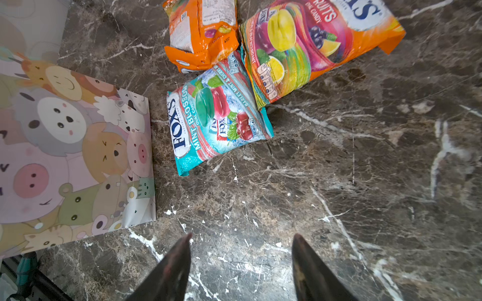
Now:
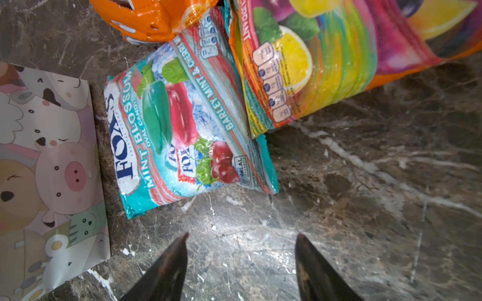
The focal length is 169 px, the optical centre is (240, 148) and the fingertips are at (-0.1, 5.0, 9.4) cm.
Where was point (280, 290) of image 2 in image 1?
[281, 209]
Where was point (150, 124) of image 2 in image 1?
[200, 111]
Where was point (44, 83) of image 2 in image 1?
[128, 97]
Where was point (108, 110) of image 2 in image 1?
[170, 109]
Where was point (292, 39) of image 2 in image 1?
[275, 60]
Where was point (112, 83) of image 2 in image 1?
[174, 93]
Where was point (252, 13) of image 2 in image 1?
[256, 51]
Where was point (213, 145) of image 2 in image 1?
[238, 114]
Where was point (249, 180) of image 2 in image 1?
[258, 131]
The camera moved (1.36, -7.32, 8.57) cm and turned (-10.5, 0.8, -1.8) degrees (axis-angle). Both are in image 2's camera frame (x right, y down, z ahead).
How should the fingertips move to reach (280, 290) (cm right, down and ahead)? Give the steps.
Same point in image 1: (281, 209)
Lens distortion: small
Corrected for the turn = (281, 209) rotated by (10.5, -0.8, 1.8) degrees = (275, 177)
Disparity in y = 177 - 290 = -113 px
Pixels from centre = 177 - 148 = 29 px
Depth = (focal length * move down - pixels from centre * move ahead) / disparity = (169 * (-7.32) - 29 * 8.57) / (-113) = (-1237.08 - 248.53) / (-113) = -1485.61 / (-113) = 13.1 cm
Right of the camera ≈ 3.1 cm
Down from the camera ≈ 10.3 cm
From the fingertips = (right, down, depth) - fingertips = (3.1, 10.3, 13.1) - (-0.1, 5.0, 9.4) = (3.2, 5.3, 3.7) cm
Would the fingertips close on that exact spot? no
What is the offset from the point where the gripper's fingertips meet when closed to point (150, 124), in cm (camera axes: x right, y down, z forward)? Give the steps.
Same point in image 1: (200, 111)
Lens distortion: small
Corrected for the turn = (200, 111) rotated by (10.5, -0.8, 1.8) degrees = (197, 75)
Disparity in y = 75 - 124 = -49 px
Pixels from centre = 75 - 148 = -73 px
Depth = (focal length * move down - pixels from centre * move ahead) / disparity = (169 * (-7.32) - (-73) * 8.57) / (-49) = (-1237.08 - (-625.61)) / (-49) = -611.47 / (-49) = 12.5 cm
Right of the camera = (x - centre x) * depth / focal length = (150 - 240) * 12.5 / 169 = -6.7 cm
Down from the camera = (y - centre y) * depth / focal length = (124 - 148) * 12.5 / 169 = -1.8 cm
From the fingertips = (right, down, depth) - fingertips = (-6.7, -1.8, 12.5) - (-0.1, 5.0, 9.4) = (-6.6, -6.8, 3.1) cm
Would the fingertips close on that exact spot? no
